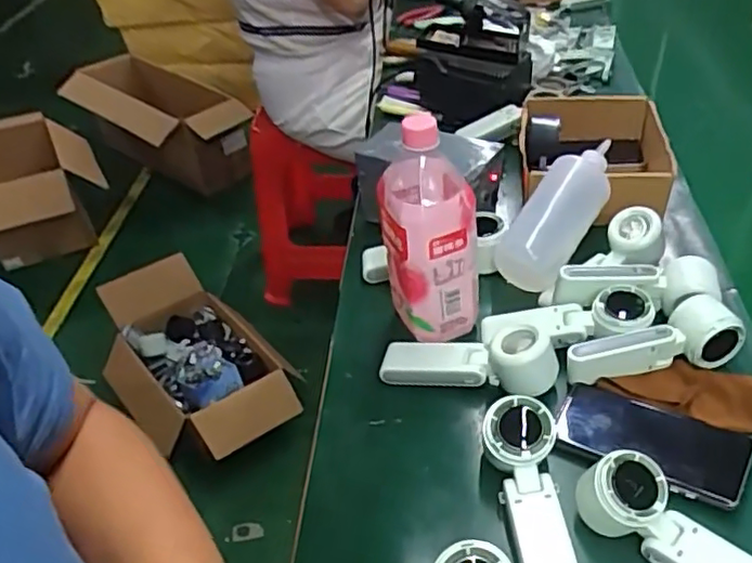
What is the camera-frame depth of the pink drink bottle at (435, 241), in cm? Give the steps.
Edges: (423, 112), (432, 342)
Real size across the view: about 22.4 cm
Size in pixels = sqrt((432 - 423)^2 + (342 - 112)^2) = 230 px
Focal length: about 660 px
Depth = focal length * real size / size in pixels = 660 * 22.4 / 230 = 64.3 cm
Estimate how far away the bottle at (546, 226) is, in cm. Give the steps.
Edges: (606, 140), (513, 286)
Real size across the view: about 19.5 cm
Size in pixels = sqrt((606 - 513)^2 + (286 - 140)^2) = 173 px
Depth = focal length * real size / size in pixels = 660 * 19.5 / 173 = 74.4 cm
